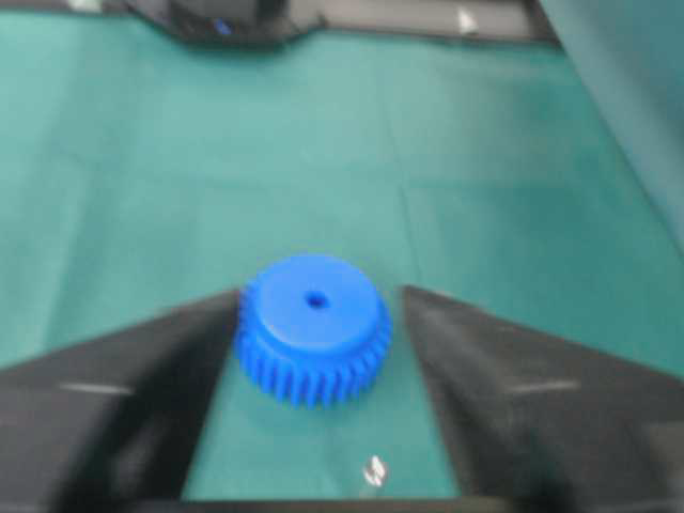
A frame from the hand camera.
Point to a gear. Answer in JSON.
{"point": [313, 343]}
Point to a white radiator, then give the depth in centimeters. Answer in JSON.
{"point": null, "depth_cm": null}
